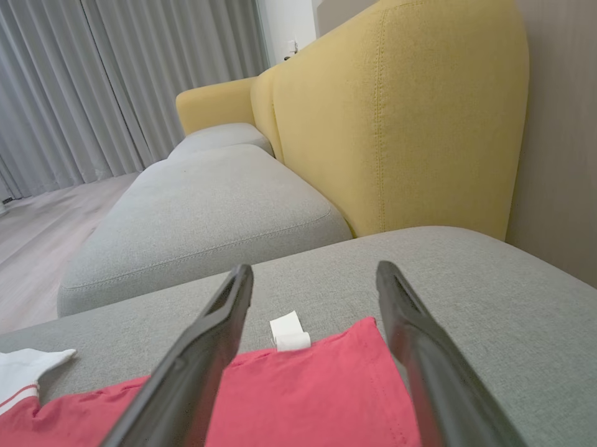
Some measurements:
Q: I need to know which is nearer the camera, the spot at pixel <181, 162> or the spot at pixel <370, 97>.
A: the spot at pixel <370, 97>
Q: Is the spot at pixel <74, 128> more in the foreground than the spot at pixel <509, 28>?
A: no
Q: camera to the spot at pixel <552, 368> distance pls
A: 18.7 cm
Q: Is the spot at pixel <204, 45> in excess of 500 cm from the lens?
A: no
